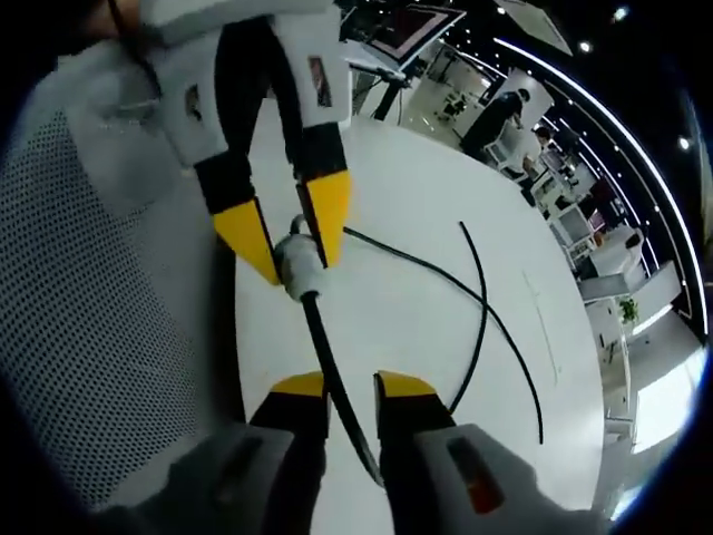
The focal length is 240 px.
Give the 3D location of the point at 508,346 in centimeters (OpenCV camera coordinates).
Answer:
(25.3, 12.4, 31.9)

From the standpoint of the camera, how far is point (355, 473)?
15.9cm

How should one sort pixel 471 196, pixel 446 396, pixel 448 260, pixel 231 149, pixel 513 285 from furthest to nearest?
1. pixel 471 196
2. pixel 513 285
3. pixel 448 260
4. pixel 446 396
5. pixel 231 149

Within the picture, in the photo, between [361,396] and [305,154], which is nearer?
[305,154]

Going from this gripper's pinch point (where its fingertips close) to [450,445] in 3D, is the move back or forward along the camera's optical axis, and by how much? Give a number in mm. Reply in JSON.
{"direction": "back", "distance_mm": 77}

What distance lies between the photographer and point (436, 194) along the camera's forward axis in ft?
1.430

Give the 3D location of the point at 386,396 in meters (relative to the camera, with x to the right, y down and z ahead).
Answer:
(0.012, 0.050, 0.084)

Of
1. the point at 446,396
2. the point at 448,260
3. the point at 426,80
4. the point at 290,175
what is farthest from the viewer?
the point at 426,80

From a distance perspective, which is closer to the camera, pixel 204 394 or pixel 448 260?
pixel 204 394

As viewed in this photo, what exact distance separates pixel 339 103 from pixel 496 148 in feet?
8.928

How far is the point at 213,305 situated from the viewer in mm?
194

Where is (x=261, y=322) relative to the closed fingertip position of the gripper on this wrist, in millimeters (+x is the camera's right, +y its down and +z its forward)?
(-92, -15, 75)

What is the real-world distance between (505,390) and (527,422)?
0.101 m

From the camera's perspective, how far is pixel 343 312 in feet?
0.785

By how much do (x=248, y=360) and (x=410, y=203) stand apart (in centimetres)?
33.4

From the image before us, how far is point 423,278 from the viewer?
30.8 centimetres

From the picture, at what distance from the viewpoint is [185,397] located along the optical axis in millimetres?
128

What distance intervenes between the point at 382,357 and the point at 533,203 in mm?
1003

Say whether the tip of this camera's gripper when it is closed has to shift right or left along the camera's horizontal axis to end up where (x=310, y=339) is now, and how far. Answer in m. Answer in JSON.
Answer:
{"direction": "left", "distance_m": 0.048}

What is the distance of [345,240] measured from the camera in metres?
0.286

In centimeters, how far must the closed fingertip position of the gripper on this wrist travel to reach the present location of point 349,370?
9.3

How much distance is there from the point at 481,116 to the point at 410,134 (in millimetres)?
2938

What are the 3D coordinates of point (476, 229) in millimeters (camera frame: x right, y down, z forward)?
(249, -88, 441)

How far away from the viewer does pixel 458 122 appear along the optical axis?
302.2cm

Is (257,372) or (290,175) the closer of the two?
(257,372)

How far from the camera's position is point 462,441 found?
0.049 meters

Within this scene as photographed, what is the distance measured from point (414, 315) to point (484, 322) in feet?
0.429
